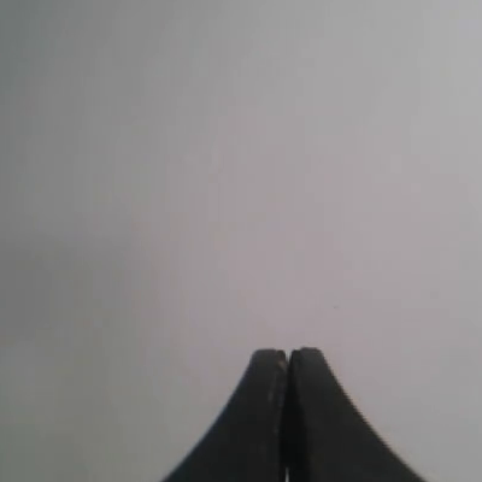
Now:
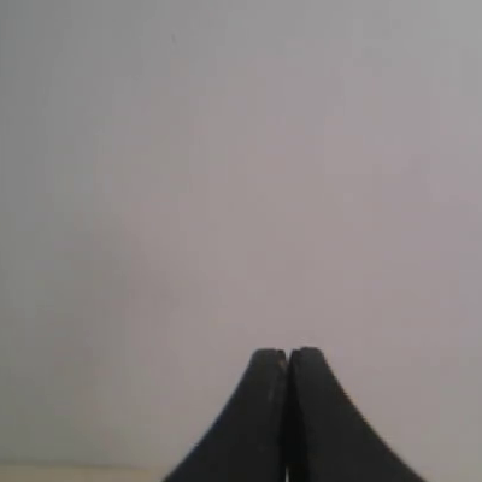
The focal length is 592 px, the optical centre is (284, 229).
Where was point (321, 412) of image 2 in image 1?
on the gripper
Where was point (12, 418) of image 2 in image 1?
out of view
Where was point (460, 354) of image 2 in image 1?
out of view
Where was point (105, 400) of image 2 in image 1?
out of view
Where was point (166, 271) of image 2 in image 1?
out of view
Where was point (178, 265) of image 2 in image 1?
out of view
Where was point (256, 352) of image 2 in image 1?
on the gripper
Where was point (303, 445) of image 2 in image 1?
on the gripper
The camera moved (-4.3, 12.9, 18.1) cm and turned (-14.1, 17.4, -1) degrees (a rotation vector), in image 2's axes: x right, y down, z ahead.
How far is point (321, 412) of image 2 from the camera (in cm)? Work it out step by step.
Same point in image 1: it moves with the camera, so can't triangulate
Depth ≈ 9.0 cm
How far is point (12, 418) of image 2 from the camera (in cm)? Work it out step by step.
Same point in image 1: out of view, so can't triangulate
Depth ≈ 68.4 cm
